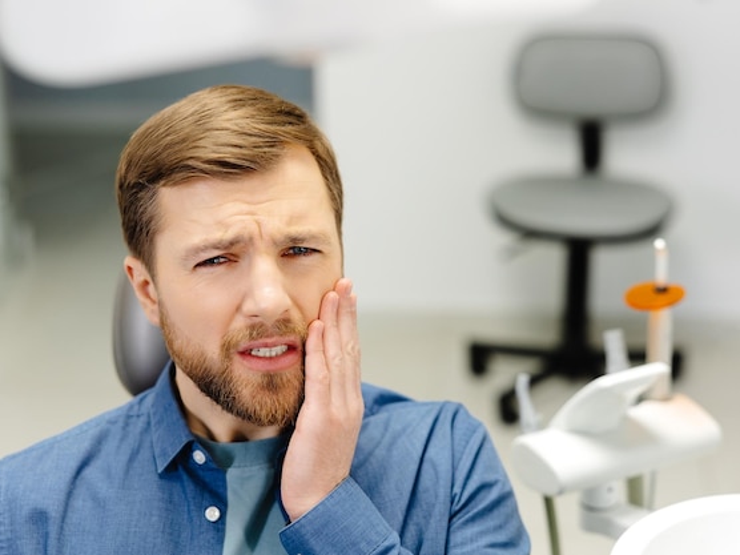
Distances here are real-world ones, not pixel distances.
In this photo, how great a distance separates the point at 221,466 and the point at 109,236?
345cm

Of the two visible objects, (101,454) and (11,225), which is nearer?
(101,454)

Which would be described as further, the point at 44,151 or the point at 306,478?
the point at 44,151

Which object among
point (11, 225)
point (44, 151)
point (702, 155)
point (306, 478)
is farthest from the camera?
point (44, 151)

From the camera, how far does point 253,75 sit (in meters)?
5.76

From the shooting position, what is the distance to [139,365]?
1349 mm

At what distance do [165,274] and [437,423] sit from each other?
0.32 metres

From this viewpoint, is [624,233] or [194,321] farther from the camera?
[624,233]

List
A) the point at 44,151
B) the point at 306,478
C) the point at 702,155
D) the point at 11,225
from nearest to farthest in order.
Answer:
the point at 306,478 → the point at 702,155 → the point at 11,225 → the point at 44,151

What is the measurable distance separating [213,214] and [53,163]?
180 inches

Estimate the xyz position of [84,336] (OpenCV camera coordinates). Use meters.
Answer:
(-0.88, 0.18, 3.52)

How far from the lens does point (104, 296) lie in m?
3.84

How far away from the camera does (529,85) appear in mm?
3186

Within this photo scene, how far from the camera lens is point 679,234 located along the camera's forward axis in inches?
133

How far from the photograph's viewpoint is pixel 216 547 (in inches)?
43.0

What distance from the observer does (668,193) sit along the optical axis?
10.3ft

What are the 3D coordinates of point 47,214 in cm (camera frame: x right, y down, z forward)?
(-134, -26, 476)

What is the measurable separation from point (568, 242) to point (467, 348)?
0.50 m

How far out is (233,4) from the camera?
18.7 inches

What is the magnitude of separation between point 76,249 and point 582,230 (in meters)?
2.22

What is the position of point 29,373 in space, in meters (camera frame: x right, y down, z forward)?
(-0.97, 0.27, 3.27)

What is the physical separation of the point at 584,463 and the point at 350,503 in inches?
10.3

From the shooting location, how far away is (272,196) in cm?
102
